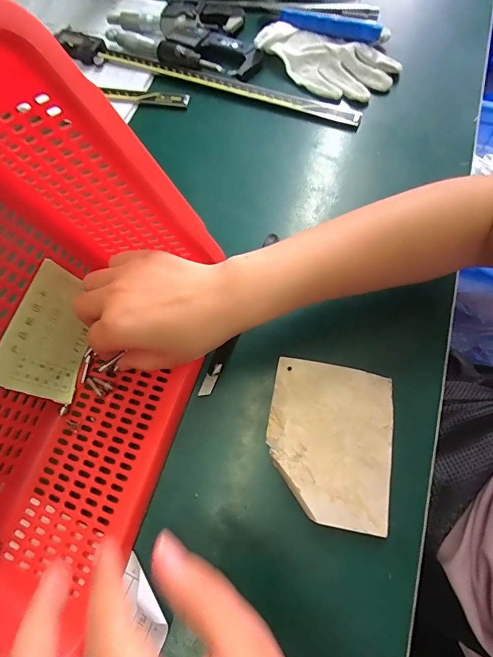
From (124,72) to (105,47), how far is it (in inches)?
1.56

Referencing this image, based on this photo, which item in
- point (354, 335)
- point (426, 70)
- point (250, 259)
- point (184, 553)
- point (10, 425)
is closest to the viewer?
point (184, 553)

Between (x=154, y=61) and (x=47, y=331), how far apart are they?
33.7cm

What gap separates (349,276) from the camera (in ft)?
0.844

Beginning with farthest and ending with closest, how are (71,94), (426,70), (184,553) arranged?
(426,70), (71,94), (184,553)

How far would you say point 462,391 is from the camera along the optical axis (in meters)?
0.399

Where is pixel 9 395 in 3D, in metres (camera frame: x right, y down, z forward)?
(-0.170, 0.048, 0.276)

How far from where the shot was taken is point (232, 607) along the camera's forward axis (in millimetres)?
159

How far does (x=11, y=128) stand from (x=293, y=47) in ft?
1.103

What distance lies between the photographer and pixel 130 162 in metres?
0.229

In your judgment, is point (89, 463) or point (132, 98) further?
point (132, 98)

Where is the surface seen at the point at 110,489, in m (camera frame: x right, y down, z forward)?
(-0.097, 0.115, 0.275)

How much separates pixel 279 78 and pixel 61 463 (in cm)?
43.9

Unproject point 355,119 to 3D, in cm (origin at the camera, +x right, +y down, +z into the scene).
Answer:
(11.1, -21.2, 39.0)

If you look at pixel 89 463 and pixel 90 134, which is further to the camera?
pixel 89 463

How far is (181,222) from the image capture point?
0.893 ft

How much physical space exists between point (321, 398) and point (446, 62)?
0.383 m

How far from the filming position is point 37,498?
0.283 metres

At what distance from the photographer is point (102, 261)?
0.321m

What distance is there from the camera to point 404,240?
24.8 cm

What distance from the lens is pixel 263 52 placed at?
1.392 feet

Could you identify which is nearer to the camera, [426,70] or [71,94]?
[71,94]

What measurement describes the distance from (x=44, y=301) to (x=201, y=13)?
38.7cm
